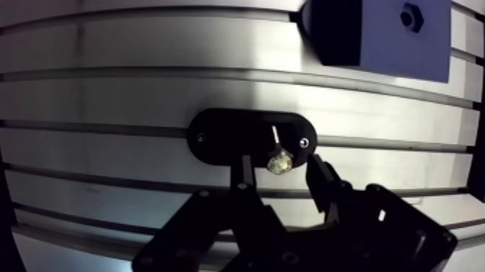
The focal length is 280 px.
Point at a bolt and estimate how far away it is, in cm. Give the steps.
Pixel: (279, 163)
Edges: (275, 174), (287, 151)
Apparent span = √((287 - 275)² + (174 - 151)²) = 26 px
Physical span ≈ 1.7 cm
Depth = focal length · physical span / apparent span = 280 · 1.7 / 26 = 18.3 cm
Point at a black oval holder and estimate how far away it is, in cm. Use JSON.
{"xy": [231, 134], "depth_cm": 21.4}
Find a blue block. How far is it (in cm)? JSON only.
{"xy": [390, 44], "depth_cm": 13.9}
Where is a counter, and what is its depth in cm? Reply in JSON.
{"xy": [108, 94], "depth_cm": 21.9}
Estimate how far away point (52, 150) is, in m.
0.232
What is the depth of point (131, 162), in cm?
23.3
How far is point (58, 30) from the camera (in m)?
0.203
